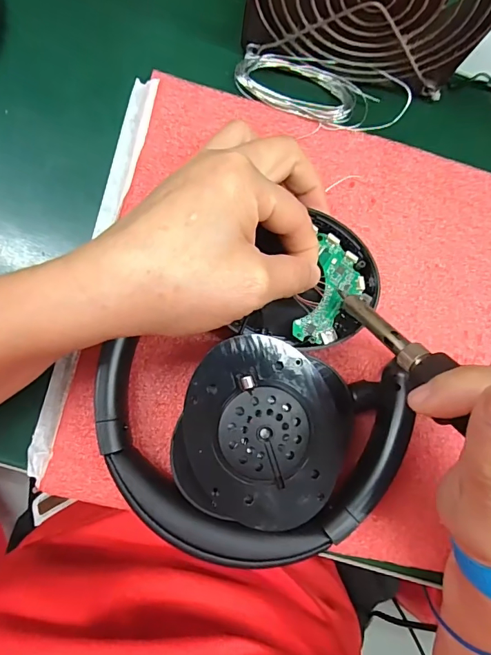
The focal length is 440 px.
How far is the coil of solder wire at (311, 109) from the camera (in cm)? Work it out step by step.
Opposite edges: (234, 75), (408, 109)
Real span ≈ 10.1 cm
Apparent span = √((408 − 234)² + (109 − 75)²) = 177 px
Distance = focal length × real span / apparent span = 440 × 10.1 / 177 = 25.1 cm
